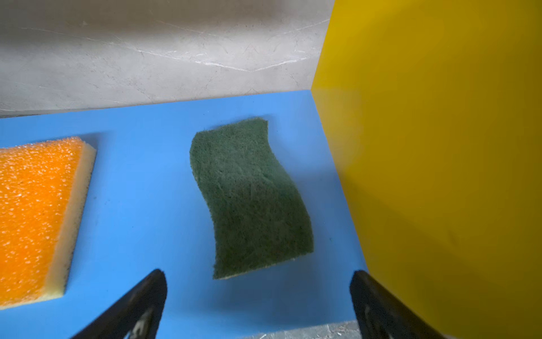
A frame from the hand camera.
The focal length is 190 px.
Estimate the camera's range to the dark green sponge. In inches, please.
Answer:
5.4
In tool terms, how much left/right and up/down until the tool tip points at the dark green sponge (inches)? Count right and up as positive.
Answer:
[-0.1, 0.3]
